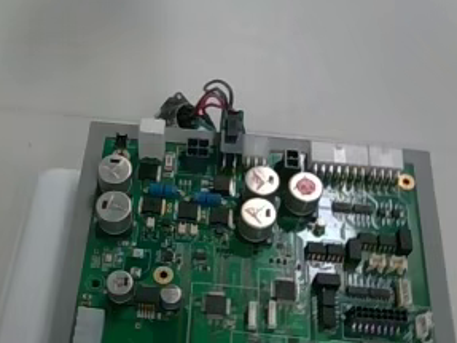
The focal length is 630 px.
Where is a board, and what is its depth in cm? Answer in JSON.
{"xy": [241, 321], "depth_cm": 29.8}
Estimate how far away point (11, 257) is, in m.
0.47
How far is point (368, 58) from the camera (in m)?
0.59
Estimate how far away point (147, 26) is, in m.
0.61
